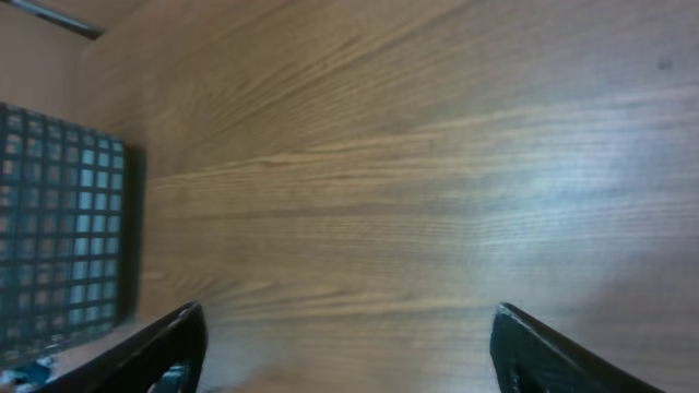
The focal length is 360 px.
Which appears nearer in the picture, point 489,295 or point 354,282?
point 489,295

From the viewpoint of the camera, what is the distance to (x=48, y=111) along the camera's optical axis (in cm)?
87.7

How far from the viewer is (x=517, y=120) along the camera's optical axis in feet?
0.983

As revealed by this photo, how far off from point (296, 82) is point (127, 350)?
0.423 meters

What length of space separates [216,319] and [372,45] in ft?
1.373

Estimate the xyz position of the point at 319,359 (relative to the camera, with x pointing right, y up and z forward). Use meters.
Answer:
(-0.030, -0.185, 0.395)

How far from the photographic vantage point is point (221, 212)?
20.31 inches

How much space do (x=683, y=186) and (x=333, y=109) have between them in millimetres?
314

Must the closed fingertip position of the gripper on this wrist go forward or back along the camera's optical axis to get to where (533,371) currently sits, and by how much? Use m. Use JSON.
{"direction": "back", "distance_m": 0.021}

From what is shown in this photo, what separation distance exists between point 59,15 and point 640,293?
123.7 centimetres

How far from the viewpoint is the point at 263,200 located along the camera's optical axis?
46.7cm

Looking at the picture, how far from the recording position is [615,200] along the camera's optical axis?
25.7 cm

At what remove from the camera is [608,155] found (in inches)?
10.28

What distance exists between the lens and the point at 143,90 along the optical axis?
68.7 cm

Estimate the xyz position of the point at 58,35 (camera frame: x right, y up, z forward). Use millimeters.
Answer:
(-743, 412, 907)

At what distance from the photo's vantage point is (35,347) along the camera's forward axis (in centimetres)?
49.3

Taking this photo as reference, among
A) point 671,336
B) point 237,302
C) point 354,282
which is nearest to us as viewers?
point 671,336

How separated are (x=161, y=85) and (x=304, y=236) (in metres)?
0.446

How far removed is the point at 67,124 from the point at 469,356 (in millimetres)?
649

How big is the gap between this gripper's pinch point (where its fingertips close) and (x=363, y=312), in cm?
28.8

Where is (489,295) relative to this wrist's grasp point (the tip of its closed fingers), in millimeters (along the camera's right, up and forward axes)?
(122, -51, 205)

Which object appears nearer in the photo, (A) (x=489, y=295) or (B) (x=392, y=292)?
(A) (x=489, y=295)

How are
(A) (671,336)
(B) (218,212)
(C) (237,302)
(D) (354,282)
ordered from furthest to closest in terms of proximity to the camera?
(B) (218,212)
(C) (237,302)
(D) (354,282)
(A) (671,336)

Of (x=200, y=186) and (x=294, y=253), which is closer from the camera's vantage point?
(x=294, y=253)

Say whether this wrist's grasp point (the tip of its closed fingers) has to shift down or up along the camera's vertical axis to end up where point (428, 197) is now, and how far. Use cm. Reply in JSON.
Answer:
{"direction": "up", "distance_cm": 3.3}

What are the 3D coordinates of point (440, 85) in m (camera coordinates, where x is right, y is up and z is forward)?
(0.091, 0.105, 0.342)

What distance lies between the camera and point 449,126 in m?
0.333
